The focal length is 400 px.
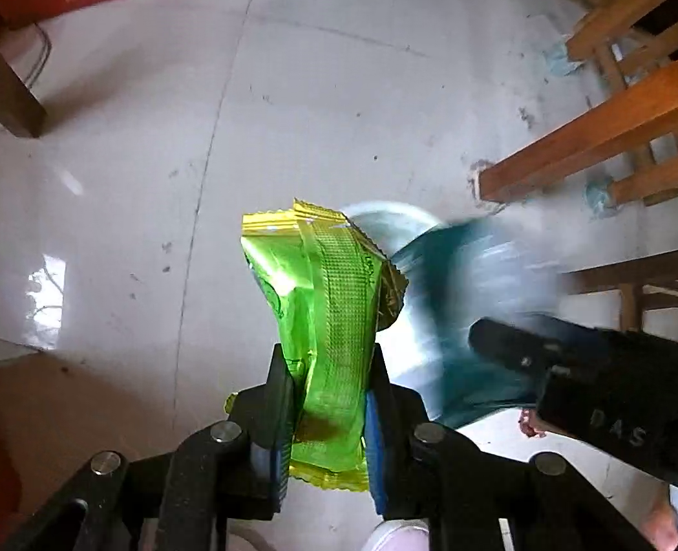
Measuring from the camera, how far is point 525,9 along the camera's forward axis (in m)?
0.657

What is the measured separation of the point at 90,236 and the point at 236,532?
411mm

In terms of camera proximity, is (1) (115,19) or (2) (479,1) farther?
(2) (479,1)

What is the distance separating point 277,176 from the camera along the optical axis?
0.479 meters

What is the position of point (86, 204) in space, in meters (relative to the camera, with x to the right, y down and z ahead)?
(-0.311, -0.085, 0.413)

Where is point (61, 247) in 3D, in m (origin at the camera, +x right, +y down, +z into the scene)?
(-0.339, -0.031, 0.399)

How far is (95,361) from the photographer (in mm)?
400

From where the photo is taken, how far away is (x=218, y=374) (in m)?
0.437

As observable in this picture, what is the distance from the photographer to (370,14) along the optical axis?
0.545 m

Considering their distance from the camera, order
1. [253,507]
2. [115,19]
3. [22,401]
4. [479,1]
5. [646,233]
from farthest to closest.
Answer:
[646,233], [479,1], [115,19], [22,401], [253,507]

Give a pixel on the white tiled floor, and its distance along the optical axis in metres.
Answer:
(329, 99), 0.509 metres

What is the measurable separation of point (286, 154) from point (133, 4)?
36.6 cm

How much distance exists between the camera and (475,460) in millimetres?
69

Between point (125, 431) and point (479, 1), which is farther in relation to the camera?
point (479, 1)

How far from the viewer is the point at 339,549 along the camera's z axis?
1.463 feet

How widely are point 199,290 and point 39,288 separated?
212mm

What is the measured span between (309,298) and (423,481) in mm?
47

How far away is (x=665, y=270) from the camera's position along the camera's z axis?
0.339m
